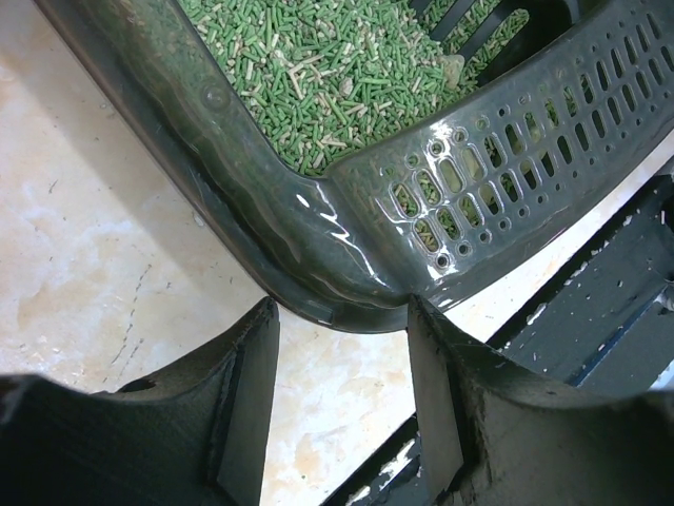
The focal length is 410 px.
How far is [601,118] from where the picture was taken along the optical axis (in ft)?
0.547

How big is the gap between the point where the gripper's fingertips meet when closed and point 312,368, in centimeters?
8.5

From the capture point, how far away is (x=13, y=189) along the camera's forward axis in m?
0.170

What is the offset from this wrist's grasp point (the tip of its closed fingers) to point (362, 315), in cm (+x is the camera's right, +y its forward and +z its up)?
(0.6, 0.0, -0.3)

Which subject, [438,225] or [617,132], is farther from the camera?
[617,132]

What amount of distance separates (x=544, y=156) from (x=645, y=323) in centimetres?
20.2

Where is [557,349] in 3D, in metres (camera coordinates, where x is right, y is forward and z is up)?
(0.142, 0.270, -0.063)

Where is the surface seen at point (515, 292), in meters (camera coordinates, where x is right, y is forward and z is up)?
(0.108, 0.257, -0.024)

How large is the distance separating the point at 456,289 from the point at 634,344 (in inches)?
8.26

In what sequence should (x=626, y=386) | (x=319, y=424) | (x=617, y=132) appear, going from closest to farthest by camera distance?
(x=617, y=132), (x=319, y=424), (x=626, y=386)

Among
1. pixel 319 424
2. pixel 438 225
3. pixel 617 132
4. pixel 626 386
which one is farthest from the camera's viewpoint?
pixel 626 386

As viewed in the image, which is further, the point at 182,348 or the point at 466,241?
the point at 182,348

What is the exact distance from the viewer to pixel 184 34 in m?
0.109

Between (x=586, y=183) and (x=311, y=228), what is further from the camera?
(x=586, y=183)

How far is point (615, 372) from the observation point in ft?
0.929

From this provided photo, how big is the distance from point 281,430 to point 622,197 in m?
0.266

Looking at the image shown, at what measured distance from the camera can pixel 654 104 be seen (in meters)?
0.172

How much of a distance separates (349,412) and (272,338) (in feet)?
0.396

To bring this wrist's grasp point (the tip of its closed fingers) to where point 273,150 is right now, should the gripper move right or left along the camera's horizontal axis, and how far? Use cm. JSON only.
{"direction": "left", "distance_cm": 2.1}

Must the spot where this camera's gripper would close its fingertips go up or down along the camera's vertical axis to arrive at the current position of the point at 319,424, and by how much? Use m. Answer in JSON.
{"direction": "down", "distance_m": 0.075}

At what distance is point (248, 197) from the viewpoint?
0.407ft

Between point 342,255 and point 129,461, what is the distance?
0.090 meters

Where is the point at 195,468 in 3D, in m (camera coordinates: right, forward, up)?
(-0.023, 0.064, -0.034)

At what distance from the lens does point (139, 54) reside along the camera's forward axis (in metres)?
0.111

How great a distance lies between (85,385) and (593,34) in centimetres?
26.6

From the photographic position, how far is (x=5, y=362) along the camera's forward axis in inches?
6.93

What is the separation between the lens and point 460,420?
3.15 inches
